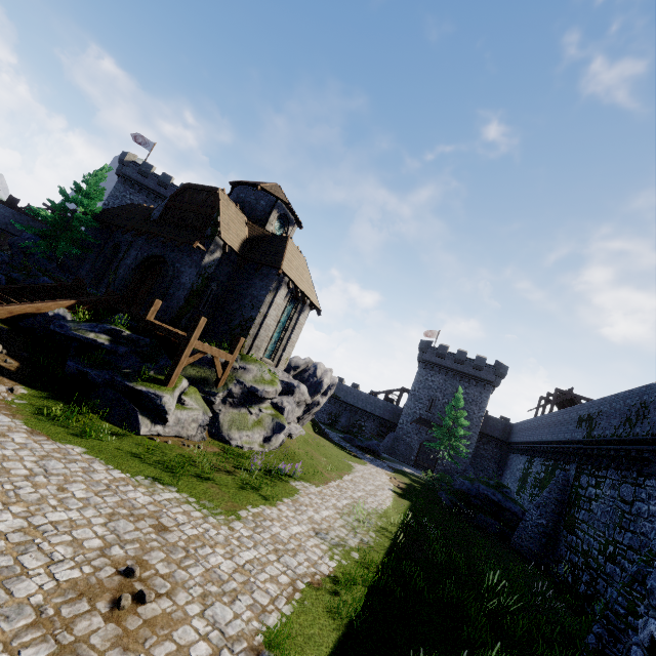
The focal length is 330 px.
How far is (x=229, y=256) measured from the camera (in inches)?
816

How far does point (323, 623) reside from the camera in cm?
651

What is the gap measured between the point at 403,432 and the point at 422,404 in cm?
471

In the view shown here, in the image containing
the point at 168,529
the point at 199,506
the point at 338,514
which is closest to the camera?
the point at 168,529

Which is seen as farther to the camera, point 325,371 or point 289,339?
point 325,371

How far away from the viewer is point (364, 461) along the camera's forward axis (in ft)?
97.8

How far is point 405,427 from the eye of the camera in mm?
45688

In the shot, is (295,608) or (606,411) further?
(606,411)

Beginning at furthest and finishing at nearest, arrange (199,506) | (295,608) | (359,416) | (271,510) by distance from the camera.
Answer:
(359,416) > (271,510) > (199,506) > (295,608)

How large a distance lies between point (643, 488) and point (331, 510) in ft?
41.8

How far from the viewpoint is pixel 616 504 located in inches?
586

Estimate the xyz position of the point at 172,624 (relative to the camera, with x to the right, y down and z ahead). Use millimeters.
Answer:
(-2388, 4562, 5043)

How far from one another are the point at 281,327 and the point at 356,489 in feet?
37.3

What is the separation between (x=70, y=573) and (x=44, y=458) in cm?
412

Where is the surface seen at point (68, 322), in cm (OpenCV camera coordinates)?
(-1039, -23, 1311)

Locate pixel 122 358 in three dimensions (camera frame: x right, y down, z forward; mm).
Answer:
(-8463, 1245, 13508)

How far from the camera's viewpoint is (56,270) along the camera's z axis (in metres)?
25.6

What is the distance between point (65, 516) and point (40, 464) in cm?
216

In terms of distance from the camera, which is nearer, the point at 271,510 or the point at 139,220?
the point at 271,510

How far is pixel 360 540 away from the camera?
11469 millimetres

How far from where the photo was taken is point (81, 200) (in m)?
24.5

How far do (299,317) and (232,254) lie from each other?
6.54 meters

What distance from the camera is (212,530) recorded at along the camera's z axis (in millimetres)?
8031
